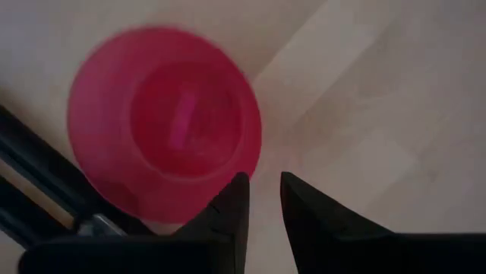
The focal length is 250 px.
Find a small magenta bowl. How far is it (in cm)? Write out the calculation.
Position in the image: (163, 122)
Edge pixels: (85, 175), (237, 67)
Span in pixels = √((237 - 85)² + (175 - 67)²) = 186 px
True span ≈ 14.3 cm
Distance = focal length × true span / span in pixels = 250 × 14.3 / 186 = 19.2 cm
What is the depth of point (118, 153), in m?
0.195
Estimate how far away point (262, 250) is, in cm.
21.8
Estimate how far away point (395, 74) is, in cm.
17.7
